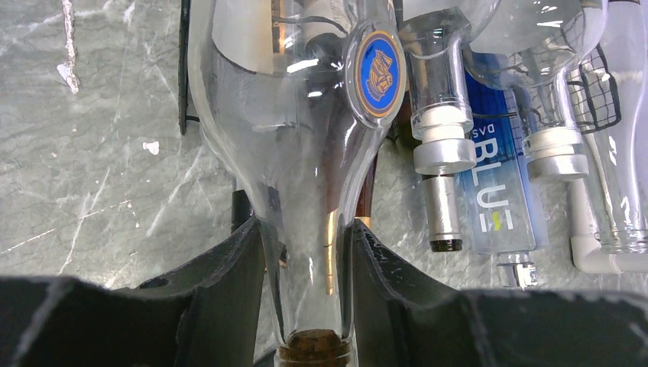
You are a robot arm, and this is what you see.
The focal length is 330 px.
[request] Which one's nearer, the surface at (x=258, y=59) or the surface at (x=89, y=262)?
[reply] surface at (x=258, y=59)
[request] Is the camera more than 0.5 metres away from the surface at (x=643, y=184)?
[reply] no
[request] Say how far the surface at (x=89, y=262) is from the surface at (x=258, y=59). [metres] Leave out the unit.
[reply] 0.211
[request] Which one's further back, the surface at (x=455, y=196) or the surface at (x=284, y=207)?
[reply] surface at (x=455, y=196)
[request] What distance is there between the surface at (x=643, y=184) and the surface at (x=284, y=207), in metres? Leave out the unit.
[reply] 0.293
[request] Give the 3D distance separating the surface at (x=206, y=199) and the surface at (x=455, y=196). [metres] Leave out the unit.
[reply] 0.219
